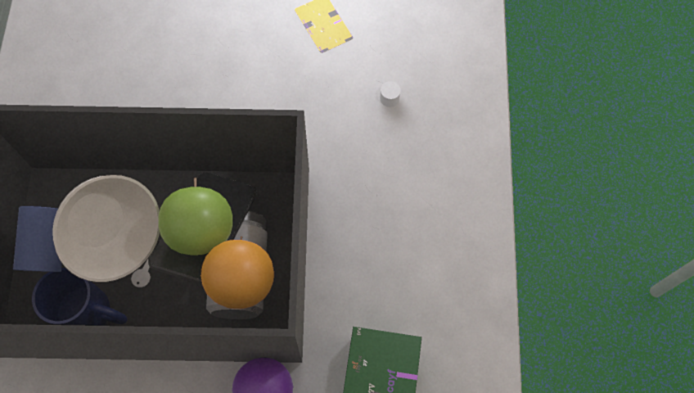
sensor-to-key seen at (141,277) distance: 0.970 meters
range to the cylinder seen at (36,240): 0.845 meters
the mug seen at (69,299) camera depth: 0.958 meters
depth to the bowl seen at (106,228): 0.870 meters
